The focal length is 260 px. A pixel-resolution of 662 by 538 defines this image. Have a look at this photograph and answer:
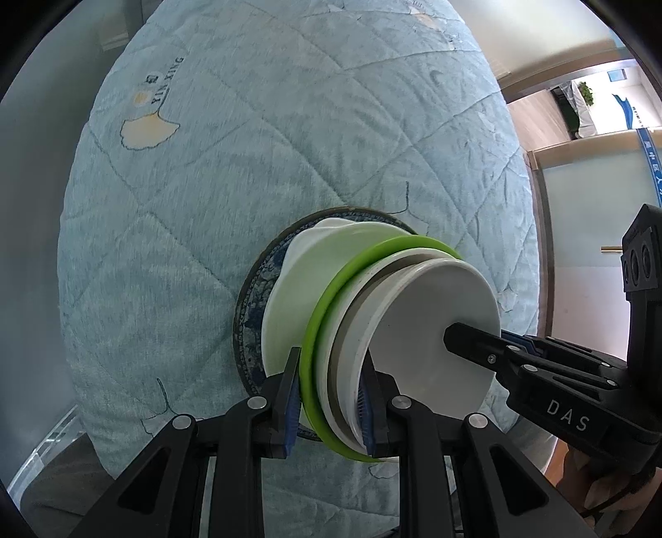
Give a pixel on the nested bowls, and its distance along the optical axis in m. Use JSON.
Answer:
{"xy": [372, 323], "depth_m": 0.089}

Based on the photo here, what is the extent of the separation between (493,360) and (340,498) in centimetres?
20.5

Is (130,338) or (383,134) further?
(383,134)

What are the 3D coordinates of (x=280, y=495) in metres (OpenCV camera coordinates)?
(-0.044, 0.186, 0.165)

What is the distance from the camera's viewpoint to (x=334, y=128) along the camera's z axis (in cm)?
18.0

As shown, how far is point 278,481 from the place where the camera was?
165 mm

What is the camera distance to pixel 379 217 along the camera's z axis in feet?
0.585

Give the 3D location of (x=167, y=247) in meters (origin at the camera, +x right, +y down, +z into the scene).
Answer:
(-0.105, -0.024, 0.138)

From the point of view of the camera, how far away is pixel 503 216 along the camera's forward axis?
10.84 inches

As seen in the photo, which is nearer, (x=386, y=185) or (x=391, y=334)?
(x=391, y=334)

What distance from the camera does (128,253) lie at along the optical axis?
12.6 cm

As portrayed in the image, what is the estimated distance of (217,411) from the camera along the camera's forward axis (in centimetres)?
14.9

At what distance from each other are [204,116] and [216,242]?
0.100 metres

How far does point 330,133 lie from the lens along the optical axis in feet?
0.586

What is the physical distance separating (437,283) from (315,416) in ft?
0.292

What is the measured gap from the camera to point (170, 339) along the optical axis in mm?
139

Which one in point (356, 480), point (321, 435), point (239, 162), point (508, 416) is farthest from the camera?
point (508, 416)
